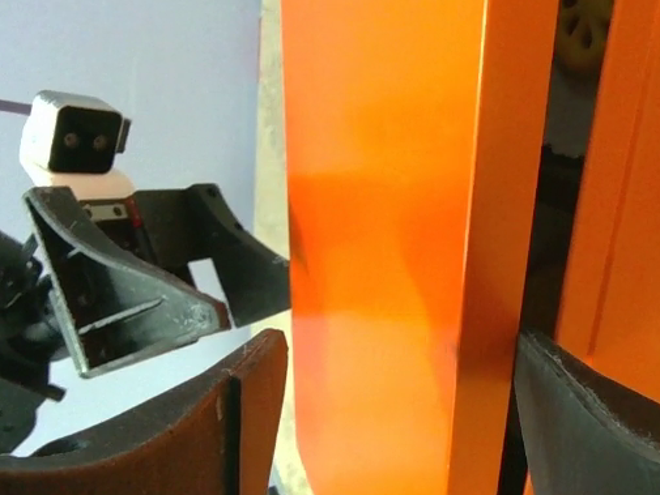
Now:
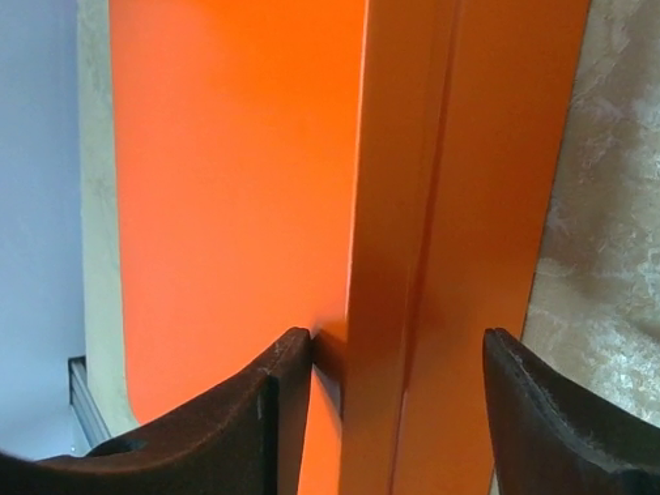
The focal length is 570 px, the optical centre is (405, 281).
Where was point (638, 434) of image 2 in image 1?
on the gripper
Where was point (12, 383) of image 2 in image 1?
hidden
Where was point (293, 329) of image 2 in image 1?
moved
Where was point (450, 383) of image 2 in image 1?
out of view
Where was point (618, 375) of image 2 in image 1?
out of view
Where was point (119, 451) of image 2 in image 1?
on the gripper
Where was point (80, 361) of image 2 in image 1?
hidden
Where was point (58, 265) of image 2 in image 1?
hidden
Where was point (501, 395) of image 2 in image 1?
on the gripper
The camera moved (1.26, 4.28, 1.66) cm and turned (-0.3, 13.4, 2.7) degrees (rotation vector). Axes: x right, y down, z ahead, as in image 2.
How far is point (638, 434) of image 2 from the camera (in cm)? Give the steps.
In image 1: it moves with the camera, so can't triangulate
Depth by eye ≈ 7.8 cm
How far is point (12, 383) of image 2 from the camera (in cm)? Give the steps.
In image 1: hidden, so can't triangulate
Depth by eye ≈ 69.0 cm
